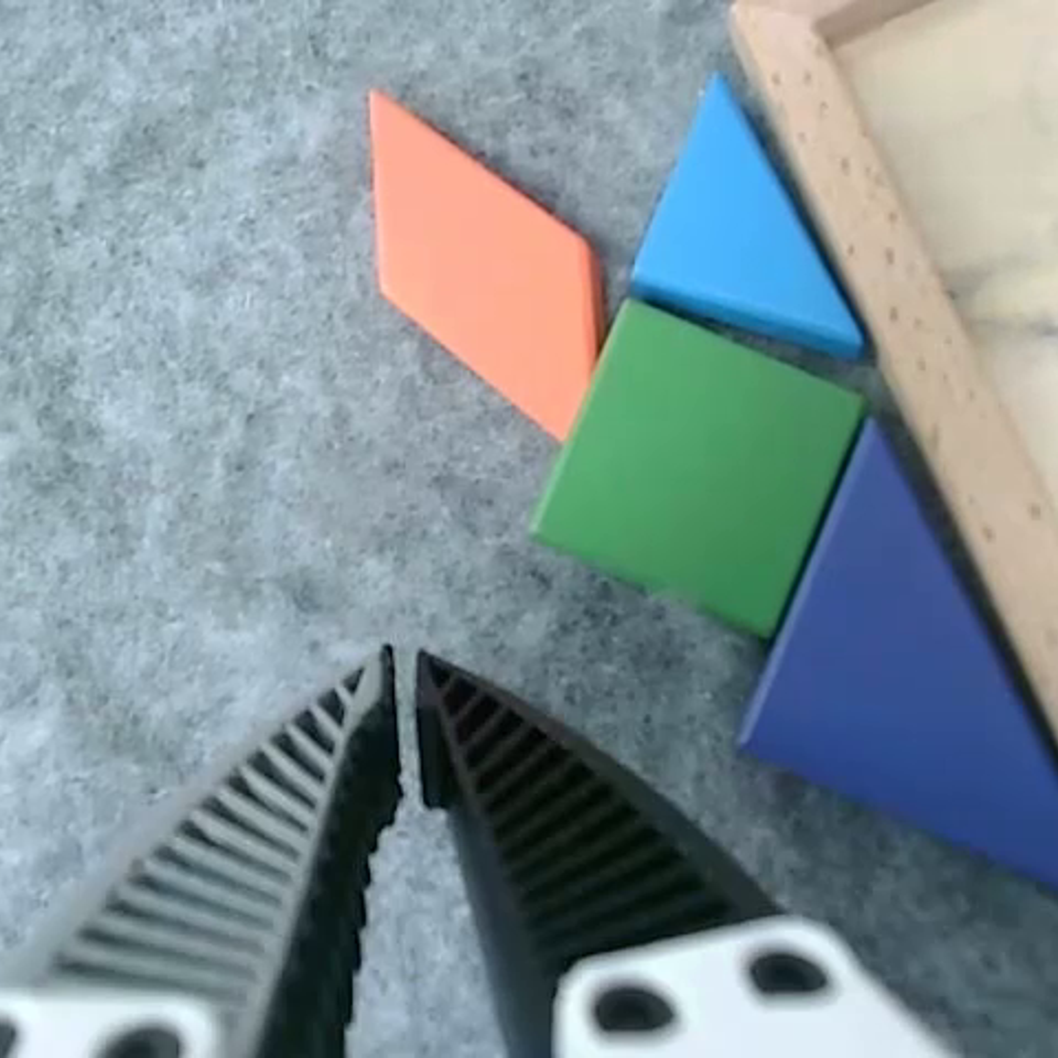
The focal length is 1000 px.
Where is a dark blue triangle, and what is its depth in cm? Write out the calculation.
Pixel: (913, 664)
Opposite edges: (794, 770), (1005, 659)
Apparent size = √((1005 − 794)² + (770 − 659)²) = 238 px
Physical size ≈ 2.7 cm
Depth = focal length × physical size ÷ apparent size = 1000 × 2.7 ÷ 238 = 11.3 cm
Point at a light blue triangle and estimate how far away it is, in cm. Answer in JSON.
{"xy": [741, 232], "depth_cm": 12.5}
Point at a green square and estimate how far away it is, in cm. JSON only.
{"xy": [708, 463], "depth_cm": 12.1}
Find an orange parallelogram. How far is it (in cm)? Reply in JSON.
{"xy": [483, 263], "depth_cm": 13.0}
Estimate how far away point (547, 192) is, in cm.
14.0
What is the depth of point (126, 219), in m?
0.152
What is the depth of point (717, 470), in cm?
12.1
